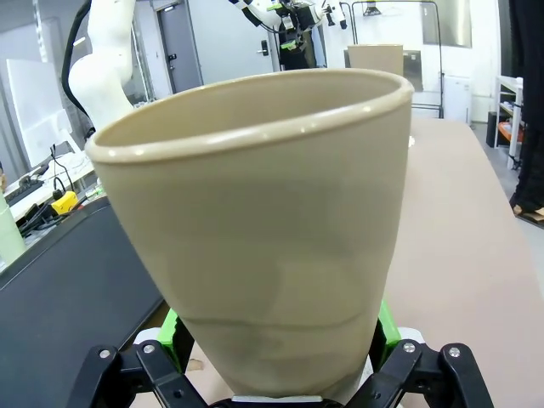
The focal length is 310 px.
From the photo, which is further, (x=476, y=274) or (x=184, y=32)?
(x=184, y=32)

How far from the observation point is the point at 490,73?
2775 millimetres

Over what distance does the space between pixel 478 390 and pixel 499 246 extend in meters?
0.216

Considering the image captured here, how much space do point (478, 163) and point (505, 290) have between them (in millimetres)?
251

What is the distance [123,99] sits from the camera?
0.624m

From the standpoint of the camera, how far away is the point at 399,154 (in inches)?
2.29

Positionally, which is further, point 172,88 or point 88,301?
point 172,88

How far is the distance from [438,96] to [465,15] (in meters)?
1.091

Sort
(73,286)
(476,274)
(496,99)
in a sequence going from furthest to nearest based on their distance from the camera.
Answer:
(496,99)
(73,286)
(476,274)

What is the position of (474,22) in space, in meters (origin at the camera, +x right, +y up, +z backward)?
(2.273, 2.175, -2.529)

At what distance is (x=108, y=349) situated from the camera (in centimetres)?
8.6

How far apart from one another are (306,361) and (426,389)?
0.045 meters

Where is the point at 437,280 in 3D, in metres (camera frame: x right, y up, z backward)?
(0.122, -0.052, -0.209)

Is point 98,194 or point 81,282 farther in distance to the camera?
point 98,194

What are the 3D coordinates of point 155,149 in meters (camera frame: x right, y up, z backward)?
(-0.020, 0.011, -0.048)

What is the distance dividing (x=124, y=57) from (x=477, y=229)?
767 mm

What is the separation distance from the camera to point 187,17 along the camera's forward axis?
11.624ft

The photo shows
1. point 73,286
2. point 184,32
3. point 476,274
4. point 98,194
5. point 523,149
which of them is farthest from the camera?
point 184,32

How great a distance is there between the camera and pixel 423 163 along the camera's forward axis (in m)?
0.387

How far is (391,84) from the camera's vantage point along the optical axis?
0.247 feet

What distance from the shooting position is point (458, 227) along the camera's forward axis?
0.258 m

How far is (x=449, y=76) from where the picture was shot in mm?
2886

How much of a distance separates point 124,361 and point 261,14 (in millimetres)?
886
